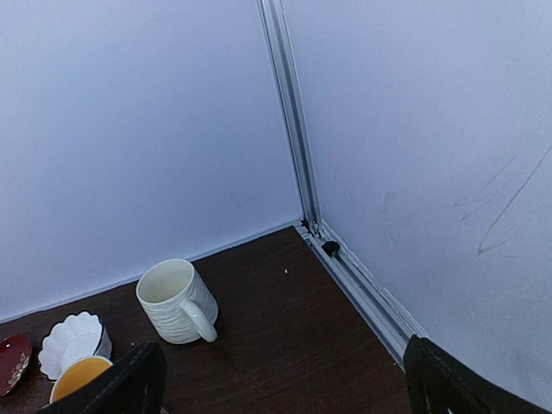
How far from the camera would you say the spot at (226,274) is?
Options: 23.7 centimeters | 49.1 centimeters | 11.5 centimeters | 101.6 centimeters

49.1 centimeters

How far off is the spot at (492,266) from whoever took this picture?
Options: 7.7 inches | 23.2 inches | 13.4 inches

7.7 inches

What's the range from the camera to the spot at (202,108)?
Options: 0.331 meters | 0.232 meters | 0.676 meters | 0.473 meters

0.473 meters

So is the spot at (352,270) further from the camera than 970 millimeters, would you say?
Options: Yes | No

No

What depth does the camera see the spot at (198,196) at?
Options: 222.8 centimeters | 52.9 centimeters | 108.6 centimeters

52.9 centimeters

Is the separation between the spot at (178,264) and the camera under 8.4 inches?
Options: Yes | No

No

